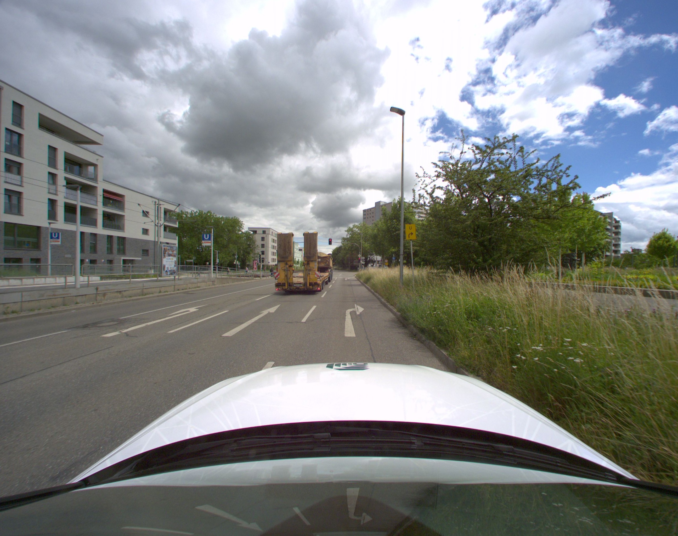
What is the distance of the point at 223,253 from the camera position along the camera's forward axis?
236 ft

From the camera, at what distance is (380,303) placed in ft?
34.1

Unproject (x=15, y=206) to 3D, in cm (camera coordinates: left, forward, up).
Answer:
(3242, 2508, 583)

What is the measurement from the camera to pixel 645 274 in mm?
14125

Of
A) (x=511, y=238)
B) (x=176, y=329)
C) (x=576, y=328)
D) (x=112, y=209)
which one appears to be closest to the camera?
(x=576, y=328)

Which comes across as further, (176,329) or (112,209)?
(112,209)

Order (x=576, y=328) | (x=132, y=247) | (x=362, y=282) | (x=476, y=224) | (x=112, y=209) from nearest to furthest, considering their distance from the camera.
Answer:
(x=576, y=328)
(x=476, y=224)
(x=362, y=282)
(x=112, y=209)
(x=132, y=247)

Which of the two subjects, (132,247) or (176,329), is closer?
(176,329)

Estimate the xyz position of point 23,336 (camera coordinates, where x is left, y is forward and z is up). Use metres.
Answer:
(7.50, 5.94, -1.62)

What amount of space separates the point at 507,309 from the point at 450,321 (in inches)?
36.9

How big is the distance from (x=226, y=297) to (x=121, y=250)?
118 feet

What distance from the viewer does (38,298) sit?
8.66m

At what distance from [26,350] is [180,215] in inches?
3201

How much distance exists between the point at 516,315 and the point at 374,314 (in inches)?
214

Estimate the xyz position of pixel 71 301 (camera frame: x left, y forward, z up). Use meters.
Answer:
(10.37, 9.66, -1.33)

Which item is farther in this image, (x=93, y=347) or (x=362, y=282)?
(x=362, y=282)

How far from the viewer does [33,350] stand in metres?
4.93

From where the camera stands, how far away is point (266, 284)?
2401cm

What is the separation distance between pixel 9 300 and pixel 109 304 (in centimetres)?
294

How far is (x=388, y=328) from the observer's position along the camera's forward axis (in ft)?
20.8

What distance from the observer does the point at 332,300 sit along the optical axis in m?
11.8

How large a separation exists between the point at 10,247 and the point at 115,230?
38.0 feet

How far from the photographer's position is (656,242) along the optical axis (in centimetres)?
3090
